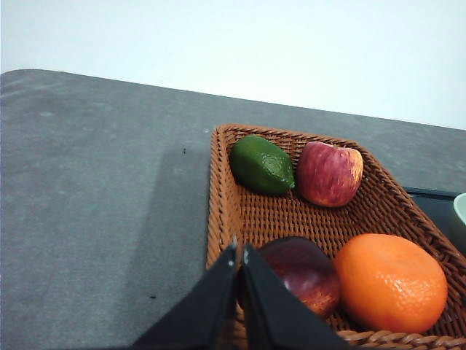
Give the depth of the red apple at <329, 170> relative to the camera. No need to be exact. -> It's roughly 14 in from the lens.
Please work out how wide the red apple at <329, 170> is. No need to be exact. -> About 3 in.
